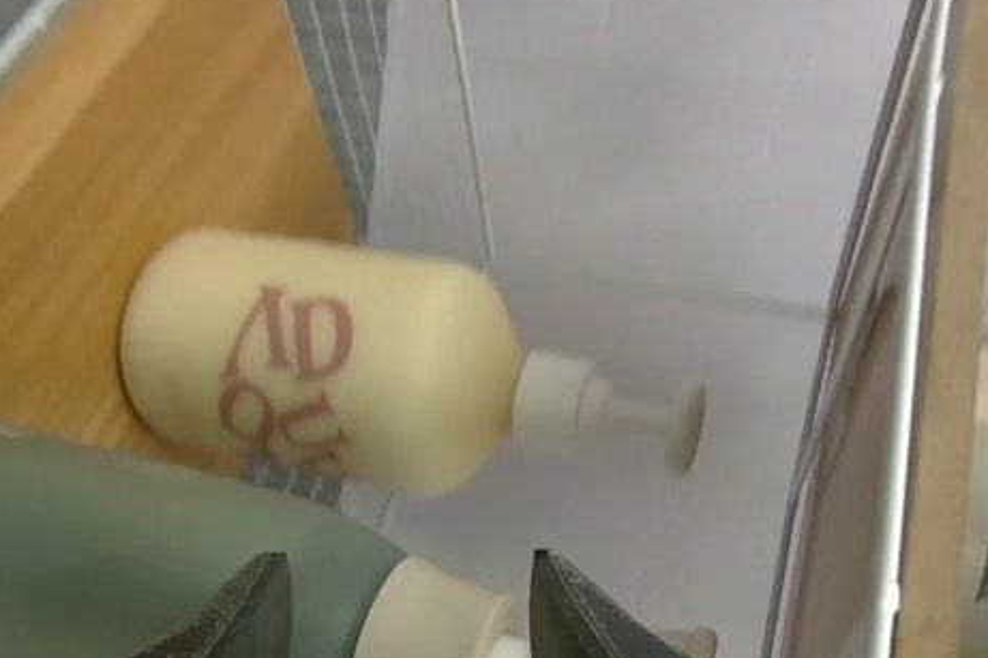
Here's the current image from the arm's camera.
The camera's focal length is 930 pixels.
**What is the lateral distance, with direction, from the gripper tips to the cream bottle near (320, 356)?
a) right 2.8 cm
b) left 2.8 cm**
b)

**Approach-axis distance from fingertips to the cream bottle near (320, 356), please.
a) 12.8 cm
b) 7.2 cm**
a)

